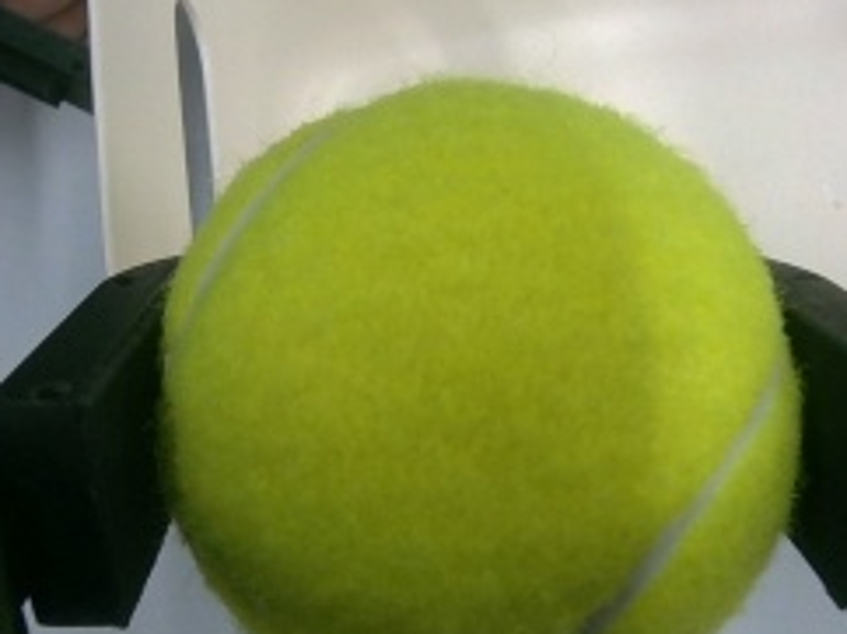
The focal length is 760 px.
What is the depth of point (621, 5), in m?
0.271
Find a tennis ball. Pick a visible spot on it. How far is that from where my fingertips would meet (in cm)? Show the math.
Where the fingertips would meet: pixel (461, 366), depth ≈ 11.2 cm
Tennis ball: pixel (481, 390), depth ≈ 6.6 cm
Ahead = object depth − fingertip depth = 6.6 − 11.2 = -4.6 cm
Right of the fingertips ≈ -0.2 cm
Down from the fingertips ≈ -0.1 cm
Total distance = √(ahead² + right² + down²) = √((-4.6)² + (-0.2)² + (-0.1)²) = 4.6 cm
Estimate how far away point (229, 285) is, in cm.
7.4
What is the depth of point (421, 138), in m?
0.076
